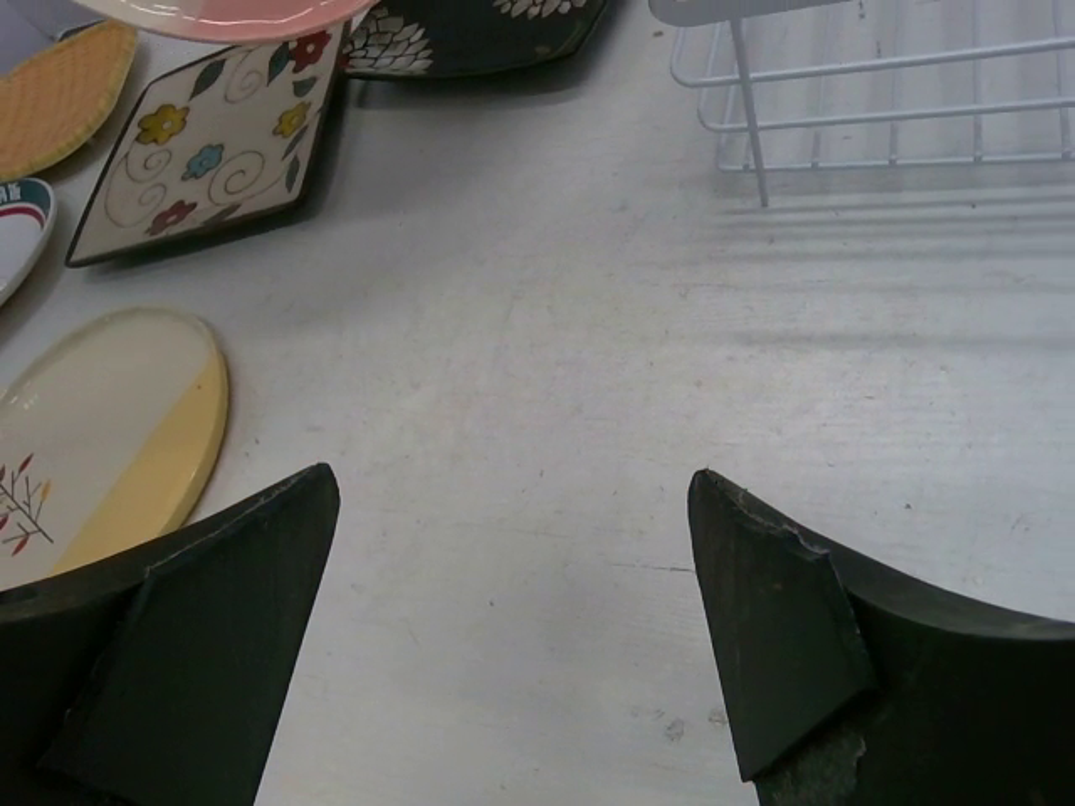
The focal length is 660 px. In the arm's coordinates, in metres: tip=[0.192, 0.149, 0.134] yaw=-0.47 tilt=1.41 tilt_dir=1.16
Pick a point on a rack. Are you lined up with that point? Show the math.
Rack: pixel (894, 88)
Where the gripper would land if lowered vertically: (636, 606)
Offset right in the picture: about 0.147 m
Offset up in the picture: about 0.238 m
Picture right, in the arm's axes = (cos(yaw), sin(yaw)) = (cos(-0.47), sin(-0.47)) = (0.892, -0.453)
Picture up, in the arm's axes = (-sin(yaw), cos(yaw)) = (0.453, 0.892)
Move = offset right * picture right + offset up * picture up = 0.147 * (0.892, -0.453) + 0.238 * (0.453, 0.892) = (0.239, 0.146) m
Goal = tip + move = (0.192, 0.149) + (0.239, 0.146) = (0.431, 0.295) m
Length of the move = sqrt(0.239^2 + 0.146^2) = 0.280 m
Lined up (within 0.02 m)? 0.280 >= 0.02, so no
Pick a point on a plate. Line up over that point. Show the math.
Plate: pixel (113, 418)
Where the gripper would land if lowered vertically: (636, 606)
Offset right in the picture: about -0.308 m
Offset up in the picture: about 0.130 m
Picture right, in the arm's axes = (cos(yaw), sin(yaw)) = (cos(-0.47), sin(-0.47)) = (0.892, -0.453)
Picture up, in the arm's axes = (-sin(yaw), cos(yaw)) = (0.453, 0.892)
Move = offset right * picture right + offset up * picture up = -0.308 * (0.892, -0.453) + 0.130 * (0.453, 0.892) = (-0.216, 0.255) m
Goal = tip + move = (0.192, 0.149) + (-0.216, 0.255) = (-0.024, 0.404) m
Length of the move = sqrt((-0.216)^2 + 0.255^2) = 0.334 m
Lined up already (within 0.02 m)? 0.334 >= 0.02, so no
